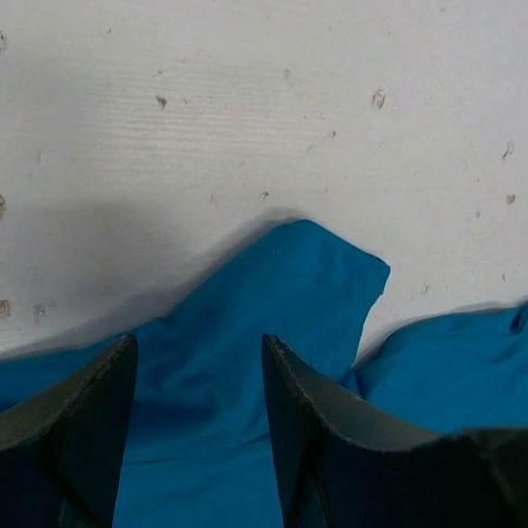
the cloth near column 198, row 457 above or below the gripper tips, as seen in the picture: Below.
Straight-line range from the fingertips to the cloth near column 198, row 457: 3.6 inches.
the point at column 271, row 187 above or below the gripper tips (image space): Above.
